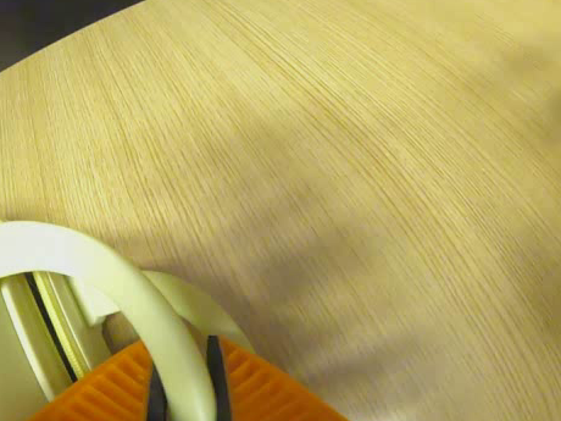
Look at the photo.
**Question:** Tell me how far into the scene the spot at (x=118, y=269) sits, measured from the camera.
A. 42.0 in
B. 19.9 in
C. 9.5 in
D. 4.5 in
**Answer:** D.

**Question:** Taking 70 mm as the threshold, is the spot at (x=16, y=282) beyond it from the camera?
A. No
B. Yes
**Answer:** B.

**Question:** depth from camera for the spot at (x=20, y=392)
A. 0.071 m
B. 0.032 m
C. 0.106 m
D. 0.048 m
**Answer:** C.

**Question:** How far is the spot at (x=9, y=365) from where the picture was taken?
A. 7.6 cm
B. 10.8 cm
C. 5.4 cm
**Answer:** B.

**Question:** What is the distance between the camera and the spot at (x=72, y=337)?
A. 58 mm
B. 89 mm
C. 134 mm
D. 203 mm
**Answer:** C.

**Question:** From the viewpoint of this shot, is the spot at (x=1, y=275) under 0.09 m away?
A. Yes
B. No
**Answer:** B.

